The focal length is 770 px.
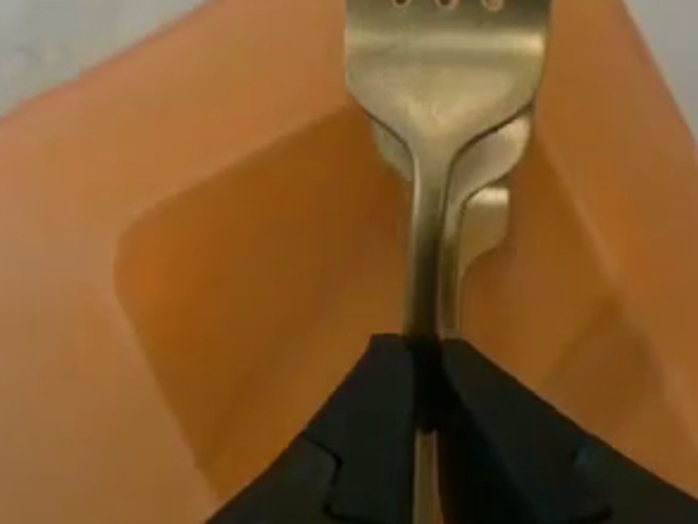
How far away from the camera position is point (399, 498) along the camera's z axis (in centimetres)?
6.3

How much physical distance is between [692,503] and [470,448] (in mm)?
24

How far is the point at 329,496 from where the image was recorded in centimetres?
6.3

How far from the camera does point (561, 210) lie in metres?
0.169

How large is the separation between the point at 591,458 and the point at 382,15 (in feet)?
0.213

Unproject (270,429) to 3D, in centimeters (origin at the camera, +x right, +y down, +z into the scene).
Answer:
(-1.8, 3.9, 18.2)

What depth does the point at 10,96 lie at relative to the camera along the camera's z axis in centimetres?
19.1

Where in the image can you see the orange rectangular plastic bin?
(36, 301)

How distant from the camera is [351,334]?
0.180m

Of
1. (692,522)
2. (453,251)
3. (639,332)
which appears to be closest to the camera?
(692,522)

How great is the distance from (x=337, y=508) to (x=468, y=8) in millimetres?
72

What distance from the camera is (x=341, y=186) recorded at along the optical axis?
172 mm

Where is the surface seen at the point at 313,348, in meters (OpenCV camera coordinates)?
(-0.008, 0.020, 0.181)

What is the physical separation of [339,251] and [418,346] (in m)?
0.076

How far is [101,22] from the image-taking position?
0.188 metres

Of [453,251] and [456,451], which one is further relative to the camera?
[453,251]

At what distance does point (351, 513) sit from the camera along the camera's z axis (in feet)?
0.199

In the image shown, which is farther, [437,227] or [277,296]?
[277,296]
